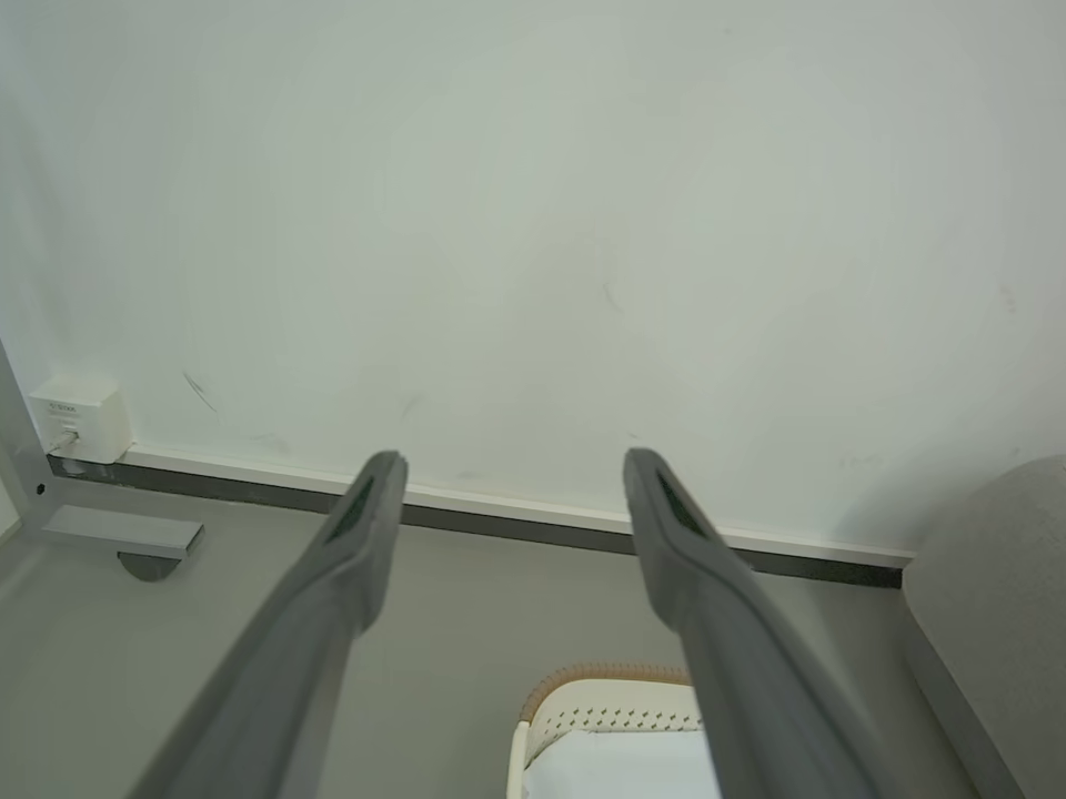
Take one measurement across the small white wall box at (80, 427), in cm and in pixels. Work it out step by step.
Real span ~ 10.7 cm
Edge pixels: (80, 376), (80, 459)
Apparent span = 459 - 376 = 83 px
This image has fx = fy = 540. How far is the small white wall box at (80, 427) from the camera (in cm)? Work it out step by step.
Distance from the camera = focal length * real span / apparent span = 540 * 10.7 / 83 = 69.6 cm
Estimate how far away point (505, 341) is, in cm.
62.3
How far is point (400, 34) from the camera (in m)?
0.47
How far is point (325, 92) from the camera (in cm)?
49.7
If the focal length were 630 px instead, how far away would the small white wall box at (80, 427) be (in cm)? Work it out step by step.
Distance from the camera = focal length * real span / apparent span = 630 * 10.7 / 83 = 81.2 cm
